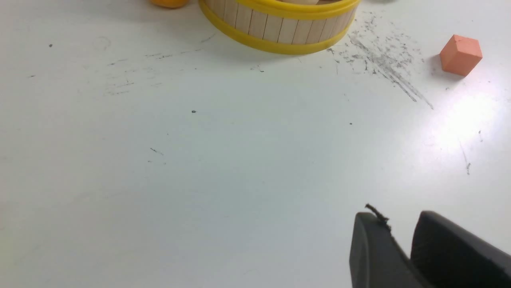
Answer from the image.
The breadth of the cube is about five centimetres.
The picture puts the cube at a depth of forty-six centimetres.
